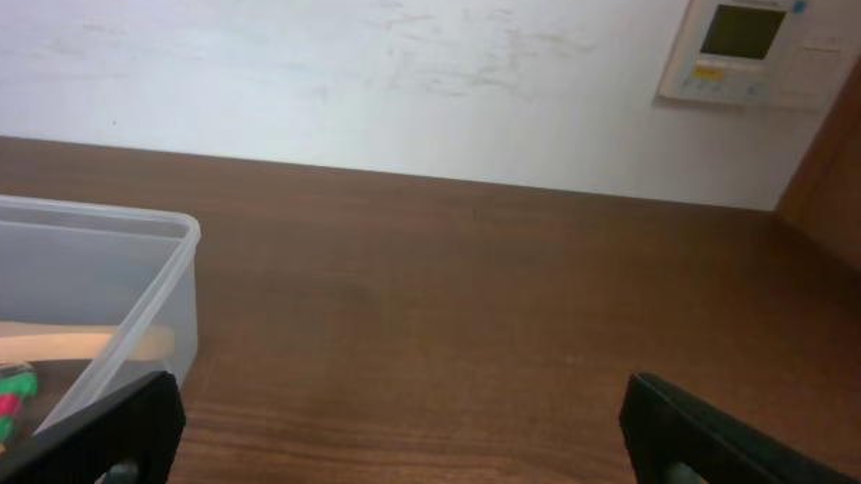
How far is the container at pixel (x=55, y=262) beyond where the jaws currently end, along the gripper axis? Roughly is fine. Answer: Around 7 inches
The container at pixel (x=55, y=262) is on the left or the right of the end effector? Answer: Left
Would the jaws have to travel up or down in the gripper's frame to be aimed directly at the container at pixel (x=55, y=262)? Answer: Down
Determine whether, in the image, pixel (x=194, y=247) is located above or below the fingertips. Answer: Above
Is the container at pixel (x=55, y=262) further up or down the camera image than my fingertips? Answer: Up
